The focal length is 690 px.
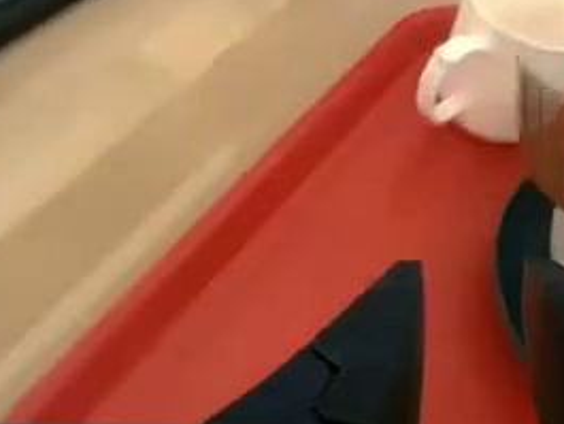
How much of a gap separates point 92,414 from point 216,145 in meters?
0.167

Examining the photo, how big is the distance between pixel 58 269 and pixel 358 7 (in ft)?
0.942

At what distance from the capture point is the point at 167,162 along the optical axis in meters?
0.412

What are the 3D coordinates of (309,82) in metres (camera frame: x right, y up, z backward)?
(0.020, 0.087, -0.461)

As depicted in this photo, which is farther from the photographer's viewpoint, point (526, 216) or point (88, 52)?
point (88, 52)

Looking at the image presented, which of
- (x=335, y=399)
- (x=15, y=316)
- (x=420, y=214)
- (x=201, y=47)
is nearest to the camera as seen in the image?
(x=335, y=399)

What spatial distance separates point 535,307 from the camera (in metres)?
0.093

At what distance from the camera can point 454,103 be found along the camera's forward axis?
1.350ft

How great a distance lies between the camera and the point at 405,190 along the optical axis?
41.5 centimetres

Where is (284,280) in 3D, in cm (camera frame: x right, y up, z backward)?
(0.3, -3.6, -37.3)

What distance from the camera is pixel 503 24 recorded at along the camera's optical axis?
0.406m

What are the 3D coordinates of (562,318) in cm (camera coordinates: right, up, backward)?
(3.3, -1.3, -7.9)

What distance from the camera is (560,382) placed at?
0.265 ft

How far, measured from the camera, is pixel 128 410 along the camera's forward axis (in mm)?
327

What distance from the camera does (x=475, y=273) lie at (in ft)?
1.263

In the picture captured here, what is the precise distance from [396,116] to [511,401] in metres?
0.197

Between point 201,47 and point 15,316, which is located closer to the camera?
point 15,316

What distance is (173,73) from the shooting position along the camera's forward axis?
1.485 ft

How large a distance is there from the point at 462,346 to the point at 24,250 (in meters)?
0.230

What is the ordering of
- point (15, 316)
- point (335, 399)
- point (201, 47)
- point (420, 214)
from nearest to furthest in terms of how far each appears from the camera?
point (335, 399), point (15, 316), point (420, 214), point (201, 47)

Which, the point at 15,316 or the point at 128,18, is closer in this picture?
the point at 15,316

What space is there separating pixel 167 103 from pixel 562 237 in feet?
0.818
